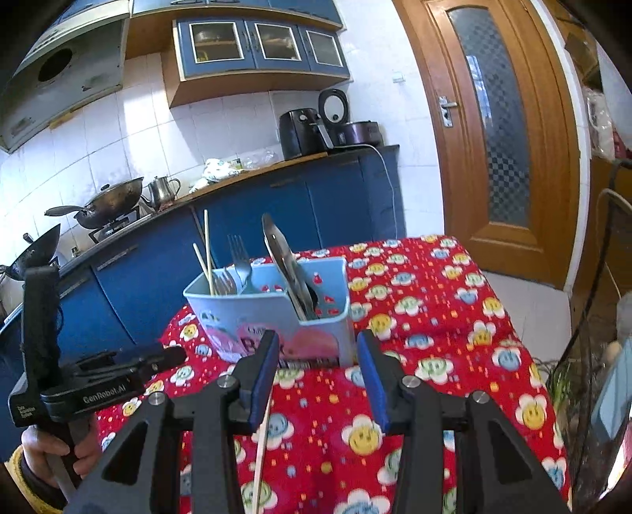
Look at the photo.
- In terms of depth, which comes first from the camera: the spot at pixel (117,323) or the spot at pixel (454,367)?
= spot at pixel (454,367)
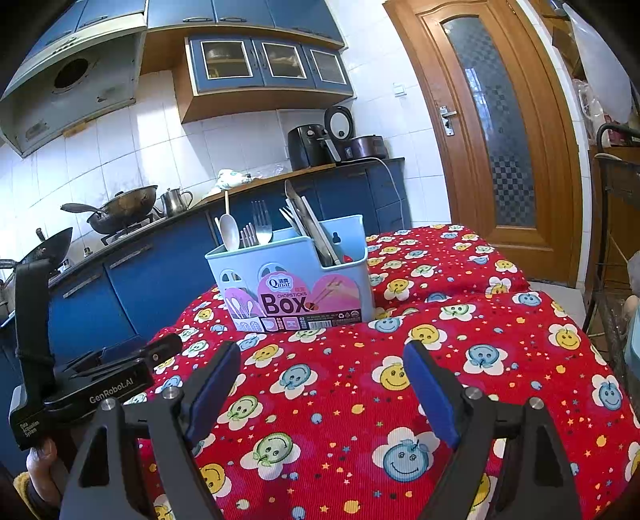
- In terms of depth, which comes first from the camera: the spot at pixel (179,124) or the spot at pixel (345,303)?
= spot at pixel (345,303)
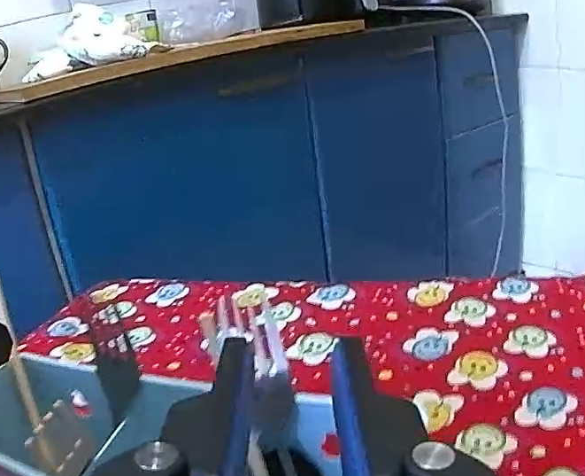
- In terms of depth, which comes first from the camera: the spot at pixel (442,343) or the spot at pixel (387,247)?
= spot at pixel (442,343)
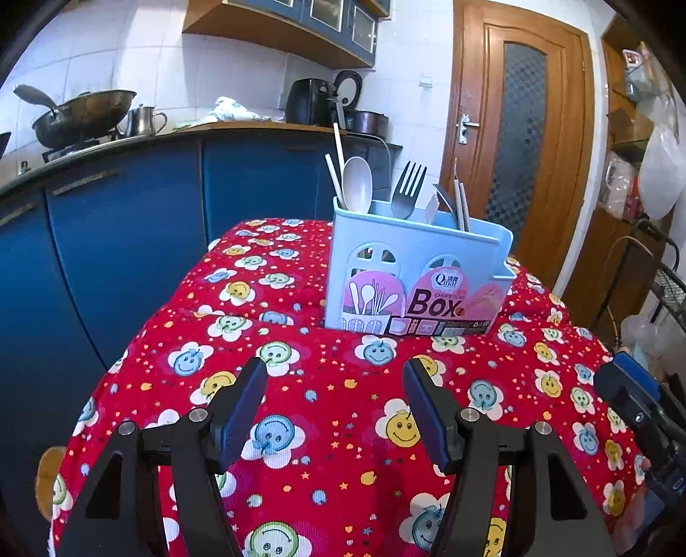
- In terms of depth, which comes first from the camera: the spot at pixel (402,422) or the spot at pixel (331,299)?
= spot at pixel (402,422)
